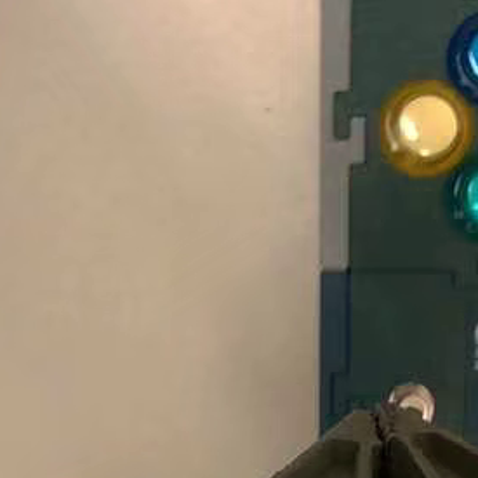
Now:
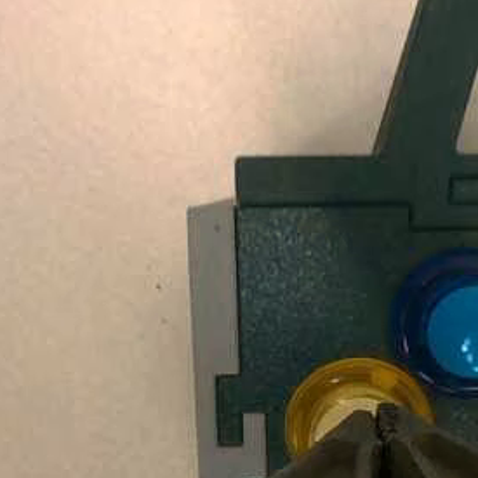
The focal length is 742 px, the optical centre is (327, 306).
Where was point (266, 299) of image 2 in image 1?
[368, 41]
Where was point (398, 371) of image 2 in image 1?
[452, 89]
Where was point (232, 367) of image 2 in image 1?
[345, 85]
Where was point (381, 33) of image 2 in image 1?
out of view
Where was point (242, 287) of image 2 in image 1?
[353, 33]
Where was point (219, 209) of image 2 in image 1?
out of view
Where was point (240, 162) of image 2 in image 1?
out of view
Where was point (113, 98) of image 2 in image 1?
out of view
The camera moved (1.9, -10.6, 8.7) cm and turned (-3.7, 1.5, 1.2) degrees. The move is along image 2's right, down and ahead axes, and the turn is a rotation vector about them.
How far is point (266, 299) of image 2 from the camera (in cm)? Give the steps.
Same point in image 1: (368, 41)
Lens distortion: small
With the camera's turn undone = (368, 41) rotated by (3.7, -1.5, -1.2) degrees = (343, -15)
Parallax in y = -15 - 299 = -314 px
Pixels from centre = -15 - 306 = -321 px
Depth = (focal length * move down - pixels from centre * move ahead) / parallax = (742 * (-10.6) - (-321) * 8.7) / (-314) = (-7865.2 - (-2792.7)) / (-314) = -5072.5 / (-314) = 16.2 cm
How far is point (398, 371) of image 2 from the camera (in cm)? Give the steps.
Same point in image 1: (452, 89)
Lens distortion: small
With the camera's turn undone = (452, 89) rotated by (3.7, -1.5, -1.2) degrees = (429, 34)
Parallax in y = 34 - 371 = -337 px
Pixels from centre = 34 - 306 = -272 px
Depth = (focal length * move down - pixels from centre * move ahead) / parallax = (742 * (-10.6) - (-272) * 8.7) / (-337) = (-7865.2 - (-2366.4)) / (-337) = -5498.8 / (-337) = 16.3 cm
